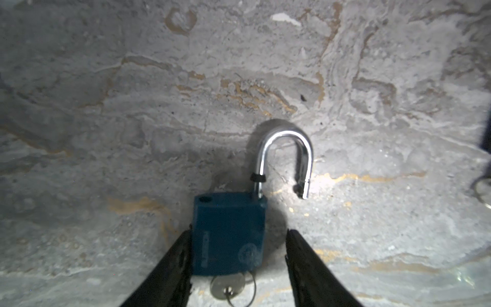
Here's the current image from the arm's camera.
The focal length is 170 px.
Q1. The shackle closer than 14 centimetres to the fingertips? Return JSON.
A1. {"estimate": true}

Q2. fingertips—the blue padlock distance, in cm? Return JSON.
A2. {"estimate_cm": 2.2}

